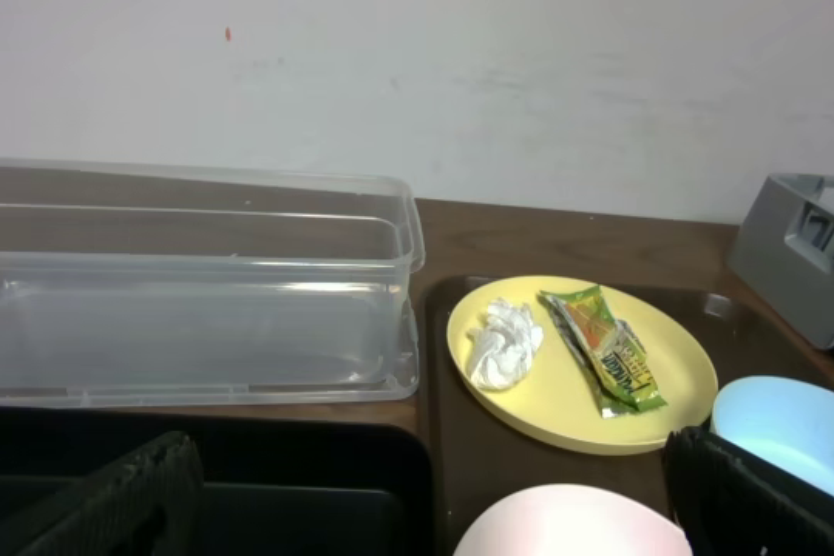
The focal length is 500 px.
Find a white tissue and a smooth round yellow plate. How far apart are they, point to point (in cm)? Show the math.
White tissue: at (510, 337), depth ≈ 34.9 cm
Smooth round yellow plate: at (547, 408), depth ≈ 32.1 cm
Offset in the image plane ≈ 4.6 cm
Depth offset = 34.9 - 32.1 = 2.8 cm
Distance = sqrt(offset in the image plane^2 + depth offset^2) = sqrt(4.6^2 + 2.8^2) = 5.4 cm
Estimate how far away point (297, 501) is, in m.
0.256
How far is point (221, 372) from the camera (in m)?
0.320
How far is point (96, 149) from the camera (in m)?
0.555
